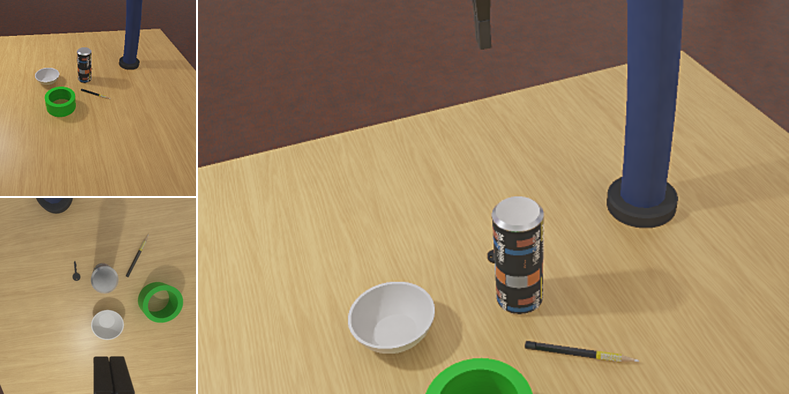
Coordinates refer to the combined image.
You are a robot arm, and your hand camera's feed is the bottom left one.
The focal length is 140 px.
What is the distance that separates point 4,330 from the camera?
448 mm

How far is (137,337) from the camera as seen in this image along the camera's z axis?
0.455 metres

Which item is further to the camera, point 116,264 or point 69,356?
point 69,356

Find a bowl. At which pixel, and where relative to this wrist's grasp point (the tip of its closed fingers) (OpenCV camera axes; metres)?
(107, 324), offset (0.022, 0.043, 0.342)

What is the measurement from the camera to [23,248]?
38.3 cm

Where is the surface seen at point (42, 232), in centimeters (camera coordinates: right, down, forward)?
(-14.6, -16.6, 37.3)

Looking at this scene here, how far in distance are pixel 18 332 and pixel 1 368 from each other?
0.527ft

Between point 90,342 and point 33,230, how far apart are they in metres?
0.359

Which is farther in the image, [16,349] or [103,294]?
[16,349]

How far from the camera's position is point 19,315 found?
1.424ft

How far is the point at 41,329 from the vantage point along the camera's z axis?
447 mm

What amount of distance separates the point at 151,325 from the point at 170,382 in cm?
23.1

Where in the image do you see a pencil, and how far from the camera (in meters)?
[137,256], 0.382 meters

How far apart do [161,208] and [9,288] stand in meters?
0.462

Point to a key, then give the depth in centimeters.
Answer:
(76, 274), 39.9 centimeters

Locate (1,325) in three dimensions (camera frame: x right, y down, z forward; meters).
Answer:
(-0.305, 0.092, 0.443)

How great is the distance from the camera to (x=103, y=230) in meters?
0.372

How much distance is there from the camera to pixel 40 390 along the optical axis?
511mm

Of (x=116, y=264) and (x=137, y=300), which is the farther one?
(x=137, y=300)

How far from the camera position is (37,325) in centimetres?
44.3

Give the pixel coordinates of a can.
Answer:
[104, 278]
